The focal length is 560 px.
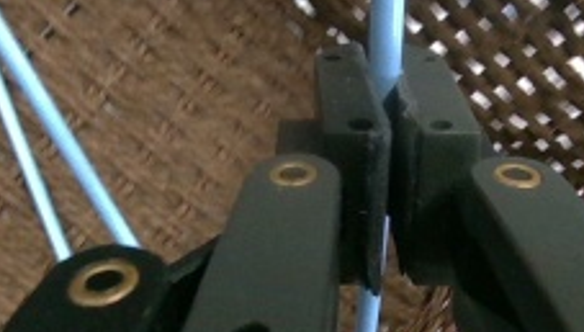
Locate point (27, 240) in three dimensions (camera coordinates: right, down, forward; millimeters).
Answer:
(-89, 25, 197)

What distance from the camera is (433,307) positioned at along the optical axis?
23.4 centimetres

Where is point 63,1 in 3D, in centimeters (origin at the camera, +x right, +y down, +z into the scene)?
(-8.2, -6.0, 20.6)

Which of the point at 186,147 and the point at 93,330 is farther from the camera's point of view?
the point at 186,147

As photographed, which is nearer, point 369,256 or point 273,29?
point 369,256

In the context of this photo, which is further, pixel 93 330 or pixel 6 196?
pixel 6 196

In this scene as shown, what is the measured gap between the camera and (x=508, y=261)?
0.214 feet

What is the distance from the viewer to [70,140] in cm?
20.3

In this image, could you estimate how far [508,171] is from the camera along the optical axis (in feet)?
0.26

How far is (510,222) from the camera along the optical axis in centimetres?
6.7

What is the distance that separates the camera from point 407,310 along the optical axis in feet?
0.79

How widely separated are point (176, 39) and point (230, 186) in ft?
0.20

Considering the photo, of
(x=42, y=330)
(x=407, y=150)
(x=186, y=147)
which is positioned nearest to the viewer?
(x=42, y=330)

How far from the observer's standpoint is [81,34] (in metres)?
0.21

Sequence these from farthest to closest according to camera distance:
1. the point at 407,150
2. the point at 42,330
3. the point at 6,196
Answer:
the point at 6,196, the point at 407,150, the point at 42,330

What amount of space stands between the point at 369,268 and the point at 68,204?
0.14 meters

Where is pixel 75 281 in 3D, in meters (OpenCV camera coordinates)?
(-0.024, 0.013, 0.064)

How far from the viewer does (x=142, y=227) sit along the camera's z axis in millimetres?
210

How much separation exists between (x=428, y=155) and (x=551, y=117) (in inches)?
5.16

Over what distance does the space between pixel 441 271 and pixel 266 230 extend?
36 mm

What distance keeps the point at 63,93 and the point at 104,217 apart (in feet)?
0.15

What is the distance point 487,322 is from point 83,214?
0.16 metres

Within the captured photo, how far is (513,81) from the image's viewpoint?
18.9cm
